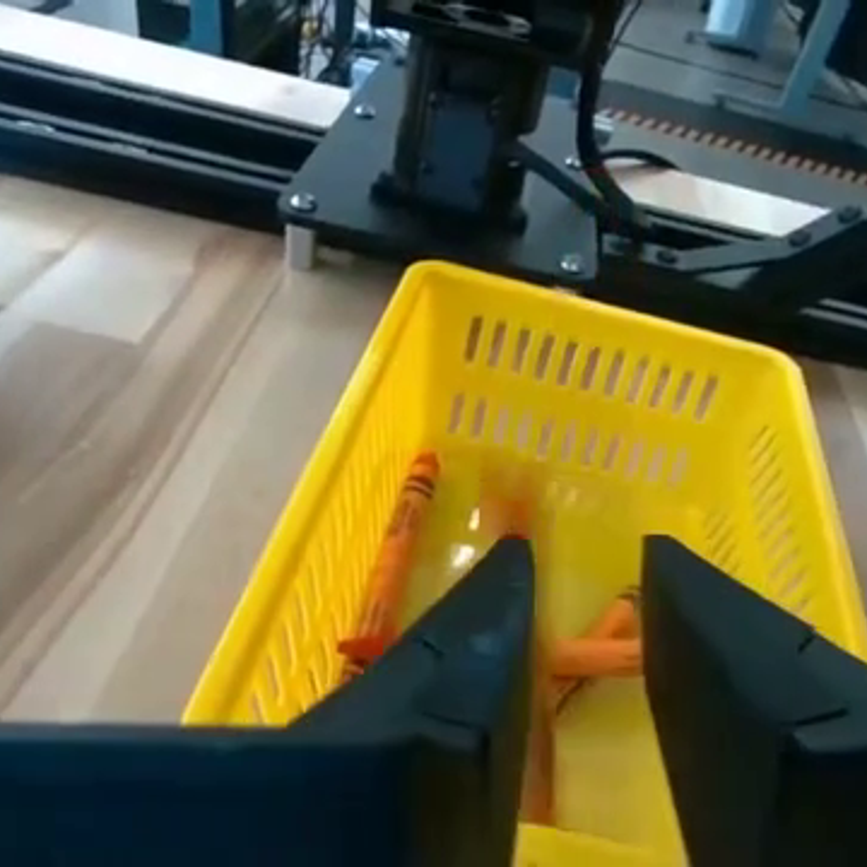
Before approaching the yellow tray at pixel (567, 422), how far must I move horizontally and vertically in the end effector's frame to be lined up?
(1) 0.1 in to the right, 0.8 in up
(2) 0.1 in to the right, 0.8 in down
2

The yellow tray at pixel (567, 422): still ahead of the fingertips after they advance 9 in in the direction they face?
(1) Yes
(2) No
2

